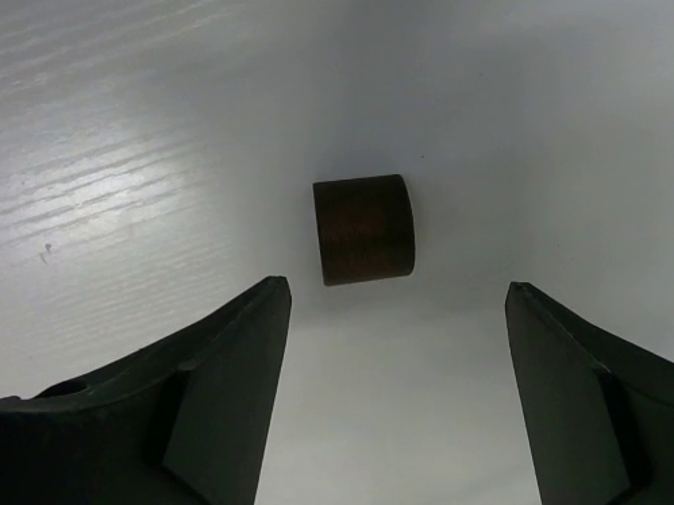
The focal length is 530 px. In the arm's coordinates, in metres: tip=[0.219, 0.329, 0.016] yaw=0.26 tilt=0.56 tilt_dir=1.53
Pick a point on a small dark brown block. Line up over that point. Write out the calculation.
Small dark brown block: at (366, 231)
Where the gripper would land: (378, 267)
Offset right in the picture ≈ -0.004 m
Offset up in the picture ≈ 0.013 m
Picture right, in the arm's axes = (cos(yaw), sin(yaw)) = (cos(0.26), sin(0.26)) = (0.966, 0.257)
Picture up, in the arm's axes = (-sin(yaw), cos(yaw)) = (-0.257, 0.966)
Move = offset right × picture right + offset up × picture up = -0.004 × (0.966, 0.257) + 0.013 × (-0.257, 0.966) = (-0.007, 0.012) m
Goal = tip + move = (0.219, 0.329) + (-0.007, 0.012) = (0.212, 0.341) m
Distance to move = √((-0.007)² + 0.012²) = 0.014 m
Lined up to begin with (within 0.02 m)? 0.014 < 0.02, so yes
